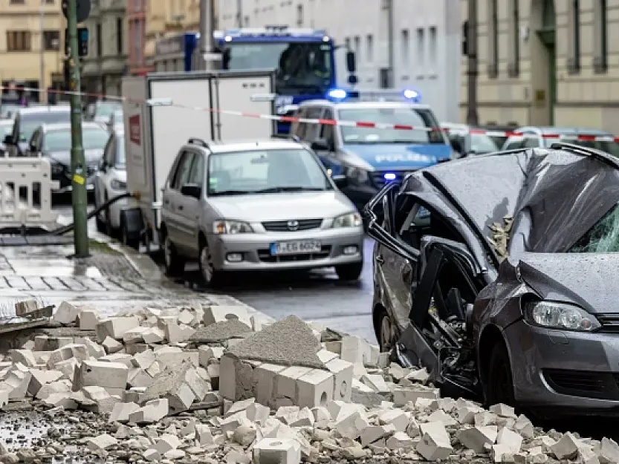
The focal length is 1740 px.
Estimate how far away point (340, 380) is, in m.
8.695
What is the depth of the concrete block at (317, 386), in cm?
846.9
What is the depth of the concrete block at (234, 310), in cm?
1123.4
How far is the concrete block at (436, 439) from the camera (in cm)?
771.1
